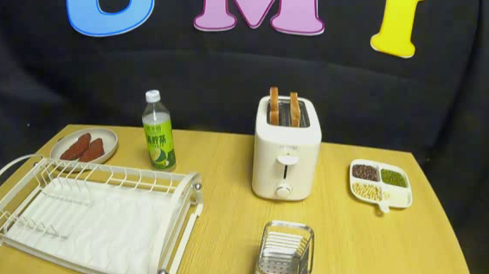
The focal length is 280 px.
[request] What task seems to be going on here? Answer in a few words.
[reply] Toasting slices of bread
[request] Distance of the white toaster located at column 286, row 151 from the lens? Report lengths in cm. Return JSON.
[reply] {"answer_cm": 48.7}
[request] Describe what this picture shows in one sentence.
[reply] A wooden table in front of a black cloth holds a white toaster with bread in it, a bottle with a green label, a white rack, a metal wire basket, a plate of reddish-brown items and a small divided tray.
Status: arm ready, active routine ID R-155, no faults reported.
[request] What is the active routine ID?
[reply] The active routine ID is R-155.
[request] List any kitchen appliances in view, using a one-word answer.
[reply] Toaster
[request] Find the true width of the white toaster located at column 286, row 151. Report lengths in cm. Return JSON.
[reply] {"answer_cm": 11.8}
